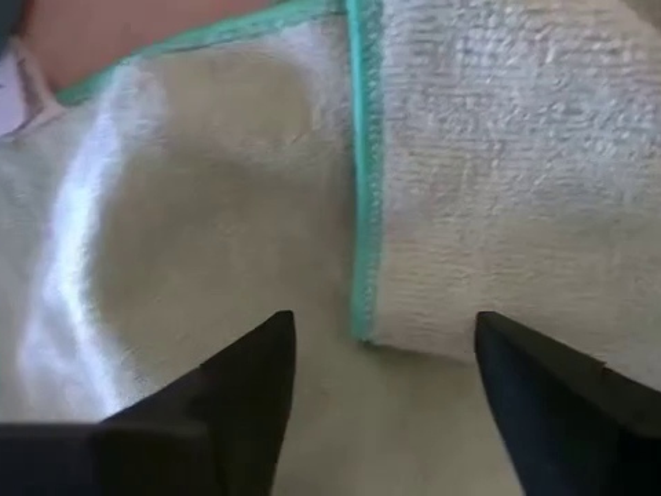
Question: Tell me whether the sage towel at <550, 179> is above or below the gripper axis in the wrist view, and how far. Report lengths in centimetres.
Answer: up by 3.7

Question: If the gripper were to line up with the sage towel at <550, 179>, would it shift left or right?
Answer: right

